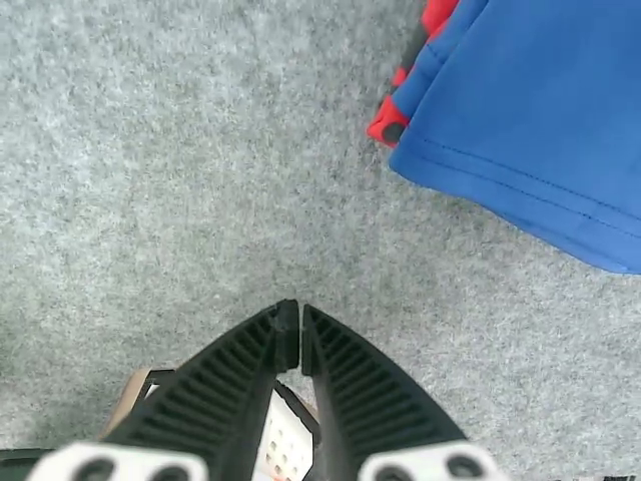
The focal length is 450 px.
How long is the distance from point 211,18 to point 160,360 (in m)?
0.17

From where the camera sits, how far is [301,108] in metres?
0.20

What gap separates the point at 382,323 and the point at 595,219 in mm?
112

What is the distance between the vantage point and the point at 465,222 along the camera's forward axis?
222mm

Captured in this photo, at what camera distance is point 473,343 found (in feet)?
0.80

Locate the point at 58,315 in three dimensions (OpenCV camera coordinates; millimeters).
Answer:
(-141, 39, 235)

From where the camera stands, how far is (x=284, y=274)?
0.754ft

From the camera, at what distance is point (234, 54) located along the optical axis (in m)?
0.20

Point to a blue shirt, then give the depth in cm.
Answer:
(531, 120), 16.8 cm

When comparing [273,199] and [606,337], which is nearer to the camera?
[273,199]

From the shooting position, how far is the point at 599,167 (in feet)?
0.57

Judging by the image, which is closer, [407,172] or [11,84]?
[407,172]

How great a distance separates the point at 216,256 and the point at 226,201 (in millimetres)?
29

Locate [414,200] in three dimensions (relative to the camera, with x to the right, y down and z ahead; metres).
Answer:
(0.041, -0.019, 0.218)

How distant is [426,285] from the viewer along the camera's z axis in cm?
23.3

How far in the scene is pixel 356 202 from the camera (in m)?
0.22

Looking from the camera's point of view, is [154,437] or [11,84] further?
[11,84]

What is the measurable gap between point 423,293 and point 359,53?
0.12 m
